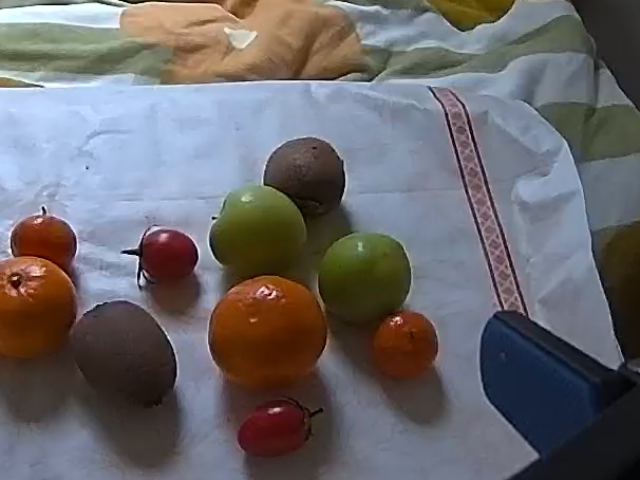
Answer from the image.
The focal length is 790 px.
If I exchange the positions of the small mandarin @ (43, 238) and the oblong tomato @ (273, 425), which way does the oblong tomato @ (273, 425) travel in this photo, right or left? Answer in JSON.
=> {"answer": "left"}
To tow the kiwi over to the tiny mandarin @ (405, 344), which way should the robot drag it, left or right? Answer in JSON.
=> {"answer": "right"}
If this photo were rotated 180 degrees, which side would the cloth @ (107, 159) be on, left or right? Answer in JSON.
=> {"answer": "right"}
If paper is unrolled rightward across the image from beyond both, which of the tiny mandarin @ (405, 344) or the cherry tomato @ (170, 254) vanishes under it second? Answer in JSON.
=> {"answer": "the tiny mandarin"}
Viewed in portrait after a clockwise quarter-turn, does the kiwi lie toward the bottom or top? Answer in JSON.
=> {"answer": "top"}
